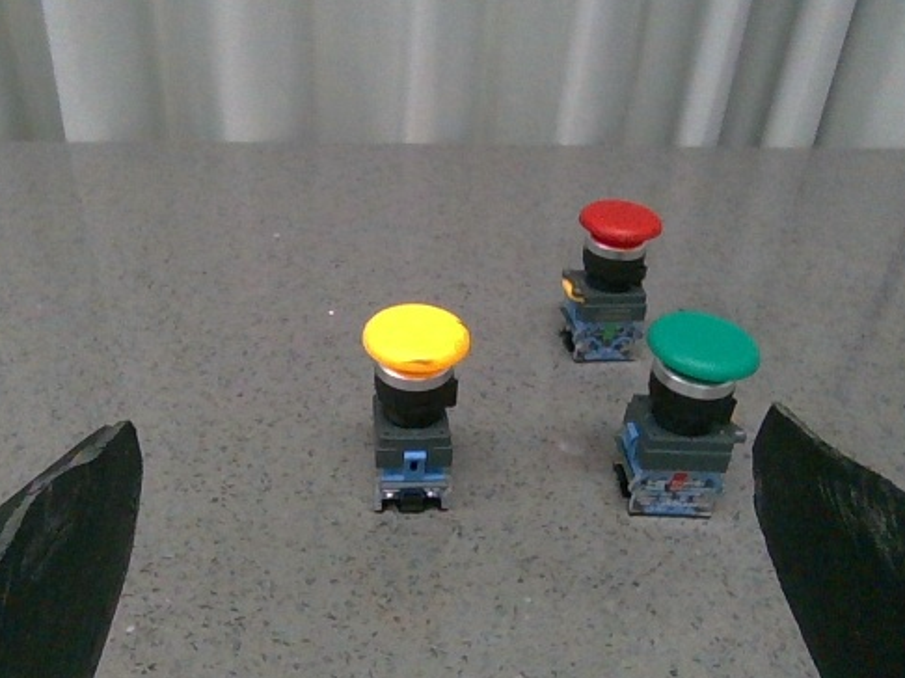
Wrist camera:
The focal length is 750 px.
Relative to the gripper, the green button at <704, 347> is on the right.
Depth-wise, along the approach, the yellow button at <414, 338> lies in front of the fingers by 14.0 cm.
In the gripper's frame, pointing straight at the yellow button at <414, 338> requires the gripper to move down.
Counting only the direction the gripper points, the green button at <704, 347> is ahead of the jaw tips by 12.8 cm.
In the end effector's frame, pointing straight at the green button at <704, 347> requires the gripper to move down.
